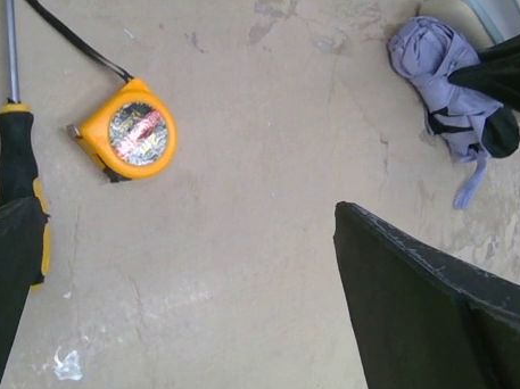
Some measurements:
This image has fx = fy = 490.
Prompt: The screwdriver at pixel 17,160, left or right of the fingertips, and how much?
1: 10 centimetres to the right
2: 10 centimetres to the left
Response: 2: 10 centimetres to the left

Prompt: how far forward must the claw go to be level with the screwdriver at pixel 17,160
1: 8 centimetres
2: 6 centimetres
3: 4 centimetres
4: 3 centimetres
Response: 1: 8 centimetres

